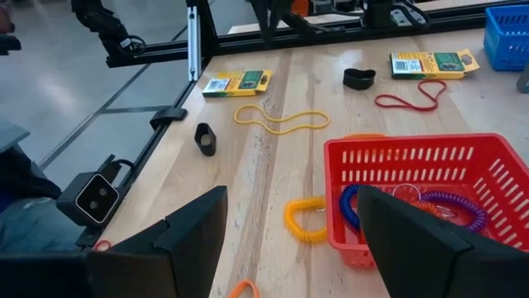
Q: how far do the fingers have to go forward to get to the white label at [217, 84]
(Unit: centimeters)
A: Estimated 41.3 centimeters.
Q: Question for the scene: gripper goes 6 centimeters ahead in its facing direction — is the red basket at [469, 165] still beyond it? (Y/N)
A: Y.
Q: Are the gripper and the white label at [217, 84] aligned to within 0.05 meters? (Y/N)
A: N.
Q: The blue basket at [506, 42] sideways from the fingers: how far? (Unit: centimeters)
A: Approximately 32.2 centimeters right.
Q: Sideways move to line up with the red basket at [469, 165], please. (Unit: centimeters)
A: For the red basket at [469, 165]: 18.3 centimeters right.
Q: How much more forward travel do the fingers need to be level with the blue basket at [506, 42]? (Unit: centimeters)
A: That'd be 30.2 centimeters.
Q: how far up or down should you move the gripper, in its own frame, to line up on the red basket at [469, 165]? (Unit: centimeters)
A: Move the gripper 4.7 centimeters down.
